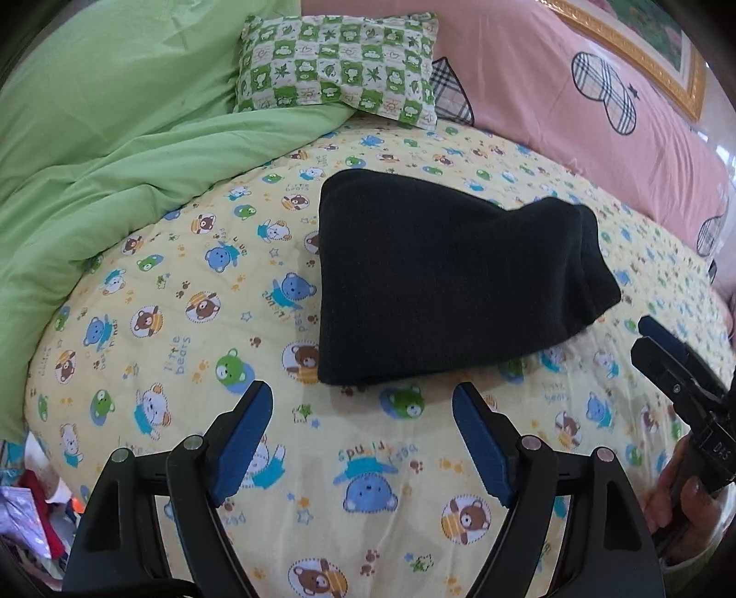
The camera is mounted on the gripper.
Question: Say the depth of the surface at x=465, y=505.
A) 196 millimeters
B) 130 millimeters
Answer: B)

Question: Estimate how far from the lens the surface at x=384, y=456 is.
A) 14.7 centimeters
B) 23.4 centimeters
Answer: A)

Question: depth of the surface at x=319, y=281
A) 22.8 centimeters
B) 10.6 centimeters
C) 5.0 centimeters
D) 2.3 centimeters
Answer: A)

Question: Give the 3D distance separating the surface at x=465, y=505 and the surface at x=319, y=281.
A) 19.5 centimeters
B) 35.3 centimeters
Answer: A)

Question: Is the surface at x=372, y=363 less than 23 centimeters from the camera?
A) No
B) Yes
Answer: B)

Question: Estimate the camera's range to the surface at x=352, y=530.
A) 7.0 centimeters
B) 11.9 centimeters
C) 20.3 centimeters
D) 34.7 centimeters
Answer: B)

